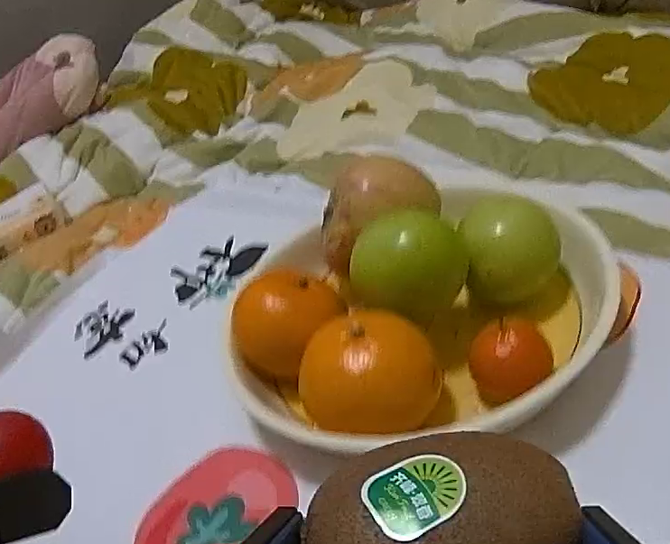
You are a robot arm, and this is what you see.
What distance separates the spot at (246,196) from the camera?
roughly 22.2 inches
What distance separates the spot at (582,375) from the camera?
roughly 11.8 inches
What distance separates the spot at (315,351) from the camera?
roughly 11.4 inches
What distance separates the spot at (292,364) from the camera?
roughly 12.5 inches
What distance separates the spot at (137,315) from the camera?
roughly 17.9 inches
What distance separates the spot at (25,495) from the camera?
roughly 6.4 inches
Range to the spot at (467,482)?
roughly 4.7 inches
